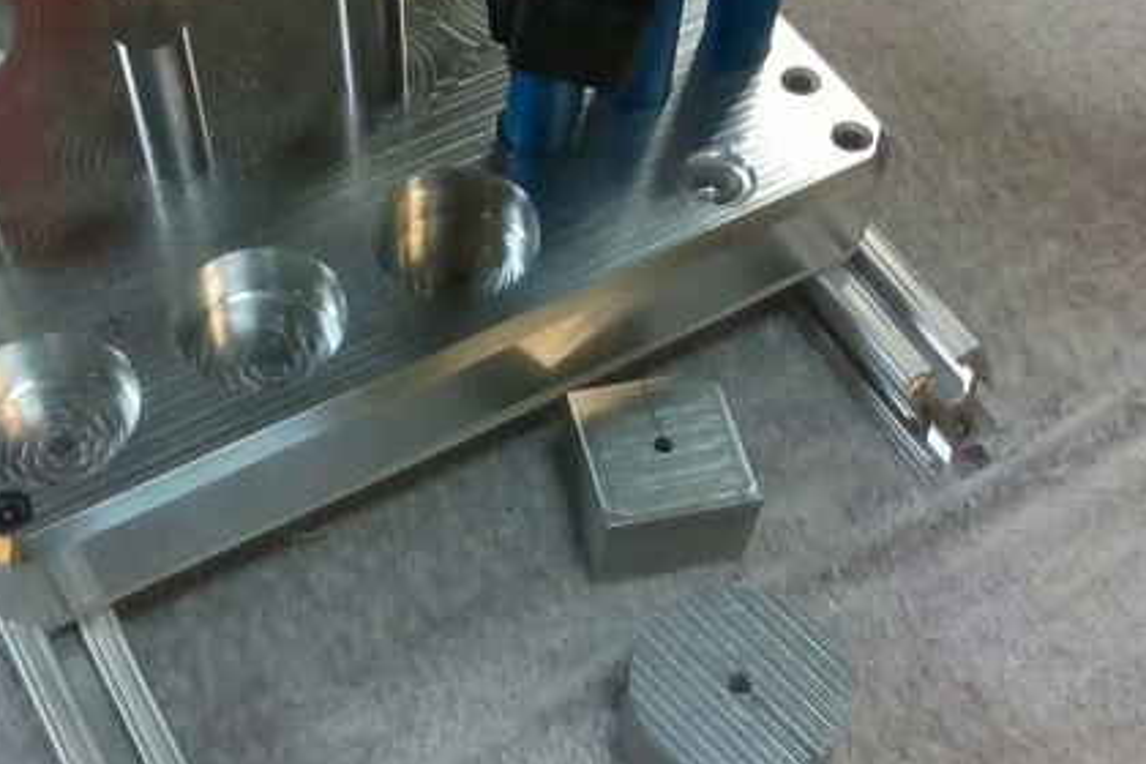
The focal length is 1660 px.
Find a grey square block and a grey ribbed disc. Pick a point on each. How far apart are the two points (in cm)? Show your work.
Grey square block: at (661, 484), depth ~ 39.4 cm
Grey ribbed disc: at (735, 708), depth ~ 36.4 cm
Offset in the image plane ~ 5.1 cm
Depth offset = 39.4 - 36.4 = 3.0 cm
Total distance = sqrt(offset in the image plane**2 + depth offset**2) = sqrt(5.1**2 + 3.0**2) = 5.9 cm
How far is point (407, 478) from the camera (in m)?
0.426
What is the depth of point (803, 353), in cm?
45.0
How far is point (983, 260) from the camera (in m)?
0.468
